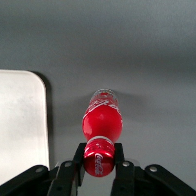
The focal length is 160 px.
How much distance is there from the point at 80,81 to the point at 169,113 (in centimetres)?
18.2

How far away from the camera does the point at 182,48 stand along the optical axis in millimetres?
267

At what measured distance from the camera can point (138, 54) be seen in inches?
10.71

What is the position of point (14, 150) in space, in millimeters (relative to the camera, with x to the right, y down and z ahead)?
(-168, 106, 324)

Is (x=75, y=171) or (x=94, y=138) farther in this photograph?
(x=94, y=138)

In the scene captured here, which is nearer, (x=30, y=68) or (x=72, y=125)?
(x=30, y=68)

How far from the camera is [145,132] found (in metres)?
0.309

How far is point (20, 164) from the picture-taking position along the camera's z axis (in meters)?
0.332

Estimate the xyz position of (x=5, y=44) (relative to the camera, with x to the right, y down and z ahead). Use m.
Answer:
(-0.156, -0.091, 0.274)

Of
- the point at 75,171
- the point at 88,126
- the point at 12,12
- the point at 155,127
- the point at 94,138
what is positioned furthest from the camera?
the point at 155,127

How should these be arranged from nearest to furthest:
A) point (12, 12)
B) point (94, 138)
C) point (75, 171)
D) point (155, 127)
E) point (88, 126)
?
point (75, 171)
point (94, 138)
point (88, 126)
point (12, 12)
point (155, 127)

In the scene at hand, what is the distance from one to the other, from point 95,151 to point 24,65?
0.227m

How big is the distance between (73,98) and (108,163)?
0.187 m

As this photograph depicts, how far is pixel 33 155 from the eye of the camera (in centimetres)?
32.6

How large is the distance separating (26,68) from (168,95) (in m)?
0.262

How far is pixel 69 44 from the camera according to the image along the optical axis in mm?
271

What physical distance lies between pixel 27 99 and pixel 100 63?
0.491 feet

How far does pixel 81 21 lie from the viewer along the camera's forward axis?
26.2 centimetres

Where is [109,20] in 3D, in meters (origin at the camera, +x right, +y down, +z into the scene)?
(0.019, -0.129, 0.260)

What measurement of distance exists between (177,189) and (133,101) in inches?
8.64

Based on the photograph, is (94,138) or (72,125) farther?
(72,125)

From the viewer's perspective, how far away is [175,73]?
10.97 inches

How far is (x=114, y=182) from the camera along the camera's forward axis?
0.264ft
